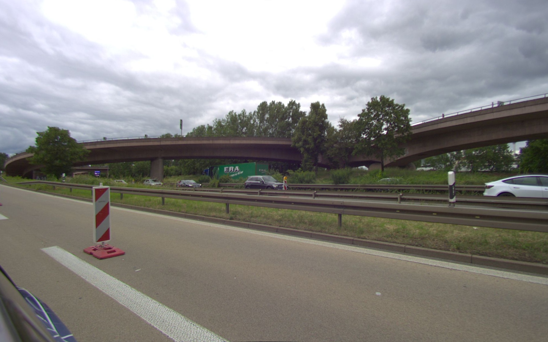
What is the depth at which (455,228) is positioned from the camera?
6.23 meters

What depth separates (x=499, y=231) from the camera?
5628 mm

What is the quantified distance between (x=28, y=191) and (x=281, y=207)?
88.3 feet

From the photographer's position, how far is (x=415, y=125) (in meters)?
41.9

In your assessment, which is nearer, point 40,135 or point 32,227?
point 32,227

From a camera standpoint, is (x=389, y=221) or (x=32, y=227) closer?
(x=389, y=221)

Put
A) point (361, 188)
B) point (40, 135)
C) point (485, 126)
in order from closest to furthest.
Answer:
point (361, 188)
point (485, 126)
point (40, 135)

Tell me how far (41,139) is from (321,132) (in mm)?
42295

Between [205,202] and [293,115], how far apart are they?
64.5 meters

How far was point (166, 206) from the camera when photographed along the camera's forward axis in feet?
38.7

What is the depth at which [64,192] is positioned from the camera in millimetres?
20659

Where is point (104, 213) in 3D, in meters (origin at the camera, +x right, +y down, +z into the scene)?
(-6.52, 1.68, 11.23)

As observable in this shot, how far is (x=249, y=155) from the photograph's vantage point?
56.1 m

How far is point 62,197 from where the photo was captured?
1844 centimetres

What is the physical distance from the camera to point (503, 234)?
5.45 m

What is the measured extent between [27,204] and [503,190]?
23.0 meters

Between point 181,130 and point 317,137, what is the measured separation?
23.8 meters

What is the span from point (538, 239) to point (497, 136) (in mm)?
35329

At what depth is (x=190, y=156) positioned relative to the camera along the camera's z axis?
2124 inches

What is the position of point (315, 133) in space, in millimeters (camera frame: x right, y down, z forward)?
(7757, -5972, 48271)

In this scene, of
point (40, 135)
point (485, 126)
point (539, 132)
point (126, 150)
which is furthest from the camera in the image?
point (126, 150)

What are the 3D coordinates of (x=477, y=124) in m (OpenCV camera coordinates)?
(24.83, -5.24, 34.06)

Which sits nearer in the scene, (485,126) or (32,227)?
(32,227)
